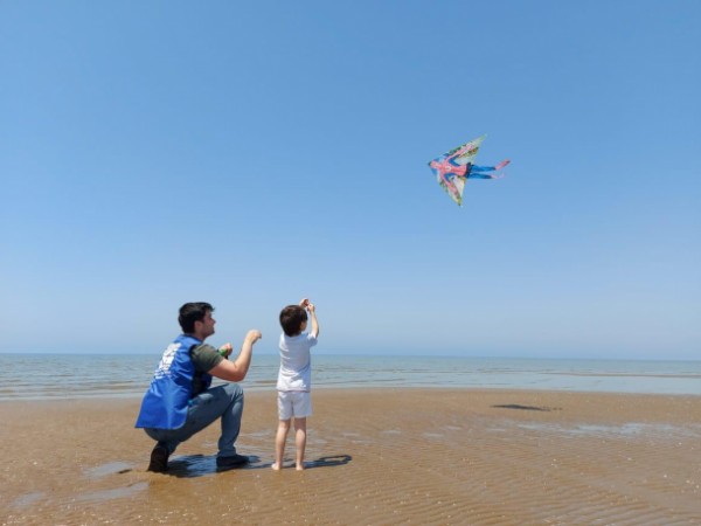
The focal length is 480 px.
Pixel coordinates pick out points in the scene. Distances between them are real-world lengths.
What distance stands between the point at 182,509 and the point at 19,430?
19.9 feet

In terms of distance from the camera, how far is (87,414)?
1037cm

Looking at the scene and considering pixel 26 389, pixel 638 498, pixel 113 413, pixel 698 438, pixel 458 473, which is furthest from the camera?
pixel 26 389

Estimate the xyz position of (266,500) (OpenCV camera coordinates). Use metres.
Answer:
(-0.69, 1.95, 3.96)

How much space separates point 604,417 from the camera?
10.5m

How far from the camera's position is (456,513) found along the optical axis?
3.77 m

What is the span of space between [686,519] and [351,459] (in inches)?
129

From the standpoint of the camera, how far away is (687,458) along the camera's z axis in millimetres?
6141

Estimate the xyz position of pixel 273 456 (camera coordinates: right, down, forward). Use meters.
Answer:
(-0.95, 2.40, 5.99)

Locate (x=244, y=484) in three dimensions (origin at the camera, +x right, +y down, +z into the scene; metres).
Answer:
(-0.98, 2.05, 4.45)

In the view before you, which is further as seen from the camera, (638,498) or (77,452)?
(77,452)

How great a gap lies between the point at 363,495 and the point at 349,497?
149mm

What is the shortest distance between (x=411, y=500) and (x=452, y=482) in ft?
2.67

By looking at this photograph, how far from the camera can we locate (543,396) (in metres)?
16.0

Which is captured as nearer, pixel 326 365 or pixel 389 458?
pixel 389 458

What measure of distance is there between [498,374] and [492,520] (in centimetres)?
3432

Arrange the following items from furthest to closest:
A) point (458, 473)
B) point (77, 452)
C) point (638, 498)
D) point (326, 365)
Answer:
point (326, 365), point (77, 452), point (458, 473), point (638, 498)

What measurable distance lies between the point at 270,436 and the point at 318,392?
32.1 ft

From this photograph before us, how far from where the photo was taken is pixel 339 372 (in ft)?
117

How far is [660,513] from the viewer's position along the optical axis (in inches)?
153

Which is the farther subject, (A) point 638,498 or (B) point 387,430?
(B) point 387,430

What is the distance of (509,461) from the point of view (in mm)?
5746

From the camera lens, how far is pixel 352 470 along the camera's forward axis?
5133 millimetres
